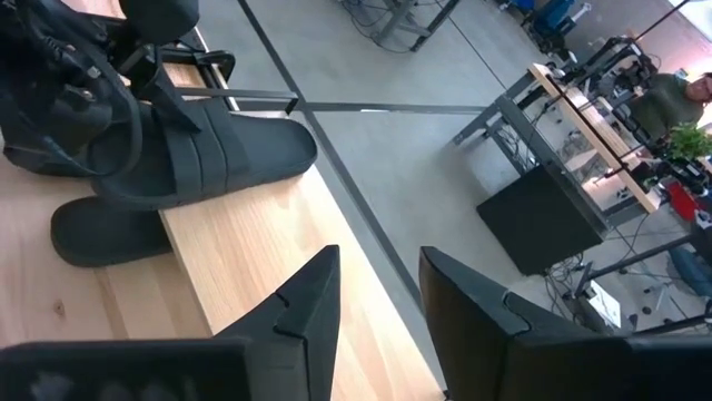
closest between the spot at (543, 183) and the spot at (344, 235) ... The spot at (344, 235)
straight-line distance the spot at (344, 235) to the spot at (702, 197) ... 9.7 feet
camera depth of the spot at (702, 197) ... 7.6 feet
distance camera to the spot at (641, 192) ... 7.5 feet
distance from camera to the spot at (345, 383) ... 1.1 feet
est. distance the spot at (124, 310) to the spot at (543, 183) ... 8.1 feet
